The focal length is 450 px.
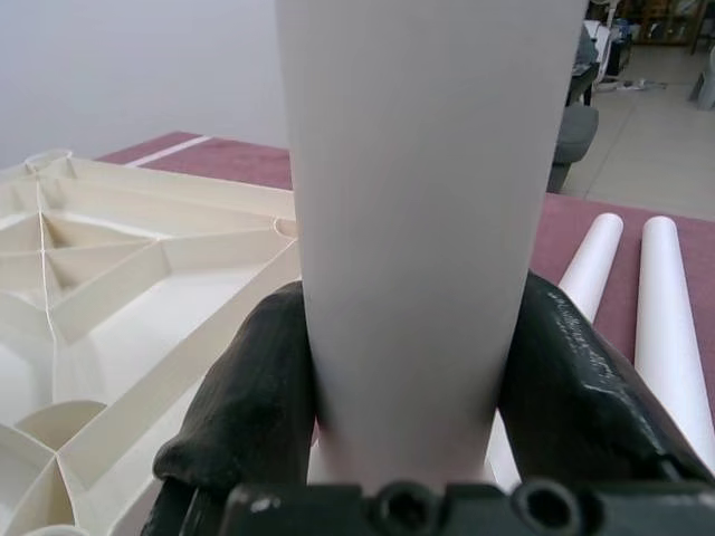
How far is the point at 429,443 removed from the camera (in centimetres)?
7.5

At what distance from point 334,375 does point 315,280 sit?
0.053 feet

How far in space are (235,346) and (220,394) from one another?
0.01 m

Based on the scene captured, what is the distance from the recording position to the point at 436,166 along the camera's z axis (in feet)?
0.18

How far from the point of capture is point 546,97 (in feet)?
0.18

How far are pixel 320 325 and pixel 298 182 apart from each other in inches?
0.87

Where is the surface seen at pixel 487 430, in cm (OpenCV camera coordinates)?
(2.4, 3.1, 8.2)

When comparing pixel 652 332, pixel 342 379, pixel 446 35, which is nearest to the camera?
pixel 446 35

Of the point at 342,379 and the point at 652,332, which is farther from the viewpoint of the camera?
the point at 652,332

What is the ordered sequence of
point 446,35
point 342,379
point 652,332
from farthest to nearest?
1. point 652,332
2. point 342,379
3. point 446,35

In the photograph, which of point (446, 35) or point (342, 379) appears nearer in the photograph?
point (446, 35)

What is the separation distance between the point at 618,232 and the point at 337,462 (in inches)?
14.63

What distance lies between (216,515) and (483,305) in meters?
0.05

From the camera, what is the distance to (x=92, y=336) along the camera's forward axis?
27.1 centimetres

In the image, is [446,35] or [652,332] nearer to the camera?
[446,35]

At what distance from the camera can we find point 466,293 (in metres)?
0.06

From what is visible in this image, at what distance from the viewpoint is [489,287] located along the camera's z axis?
0.203 feet

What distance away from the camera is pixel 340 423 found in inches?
3.03

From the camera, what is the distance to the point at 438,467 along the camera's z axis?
79 millimetres

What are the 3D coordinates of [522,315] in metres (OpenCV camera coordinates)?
(0.027, 0.009, 0.074)

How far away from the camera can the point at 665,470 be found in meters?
0.06

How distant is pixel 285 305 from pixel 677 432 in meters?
0.06

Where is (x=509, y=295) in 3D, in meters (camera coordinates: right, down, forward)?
(0.022, 0.005, 0.065)
